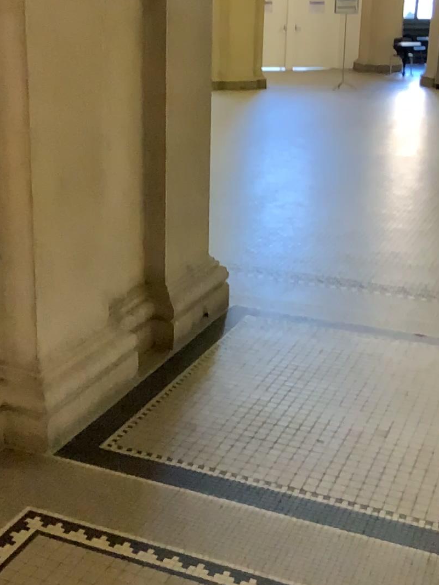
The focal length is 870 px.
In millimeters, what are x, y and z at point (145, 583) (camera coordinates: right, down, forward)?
(-207, 804, 2465)

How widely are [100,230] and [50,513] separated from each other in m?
1.23

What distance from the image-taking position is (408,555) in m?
2.63

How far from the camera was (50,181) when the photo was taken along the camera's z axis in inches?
120

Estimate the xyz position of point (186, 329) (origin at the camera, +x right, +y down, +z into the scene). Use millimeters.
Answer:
(-158, 171, 4141)

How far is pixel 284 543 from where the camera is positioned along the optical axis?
8.79 ft

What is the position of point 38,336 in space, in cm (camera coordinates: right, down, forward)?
(-65, 16, 314)

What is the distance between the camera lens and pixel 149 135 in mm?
3919

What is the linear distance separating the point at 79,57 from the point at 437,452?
1941 millimetres

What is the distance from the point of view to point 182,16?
12.7 ft

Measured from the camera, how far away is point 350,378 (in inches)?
151

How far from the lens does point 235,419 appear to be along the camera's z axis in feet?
11.4

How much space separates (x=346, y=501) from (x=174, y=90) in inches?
78.7

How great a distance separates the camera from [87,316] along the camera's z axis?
346 centimetres

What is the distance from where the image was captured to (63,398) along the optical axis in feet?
10.7
